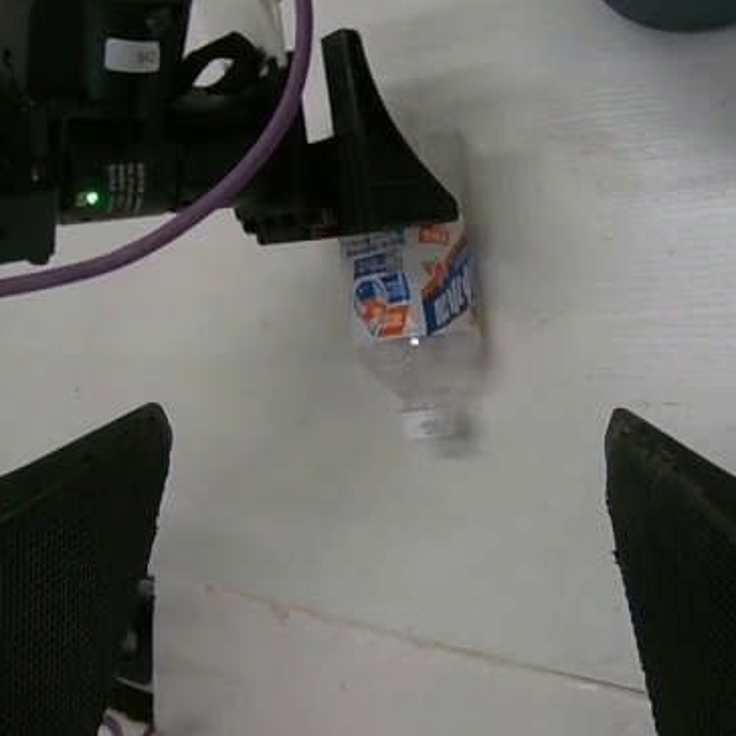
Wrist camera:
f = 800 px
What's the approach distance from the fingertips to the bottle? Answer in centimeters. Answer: 20.1
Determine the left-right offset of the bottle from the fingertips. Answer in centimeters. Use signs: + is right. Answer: 0.3
